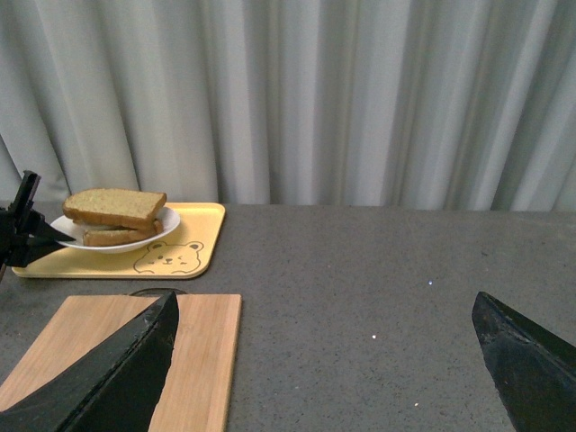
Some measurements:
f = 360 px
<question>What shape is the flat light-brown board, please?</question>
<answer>Rectangular</answer>
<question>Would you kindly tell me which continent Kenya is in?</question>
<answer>Africa</answer>
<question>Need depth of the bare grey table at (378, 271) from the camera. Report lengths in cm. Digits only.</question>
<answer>55.5</answer>
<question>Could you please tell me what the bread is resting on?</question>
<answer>The bread is resting on a white plate.</answer>
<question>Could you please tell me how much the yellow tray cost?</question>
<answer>I'm sorry, but I can't tell the tray's price from the photo.</answer>
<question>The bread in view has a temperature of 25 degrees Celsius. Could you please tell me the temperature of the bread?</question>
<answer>The bread's temperature is 25 degrees Celsius.</answer>
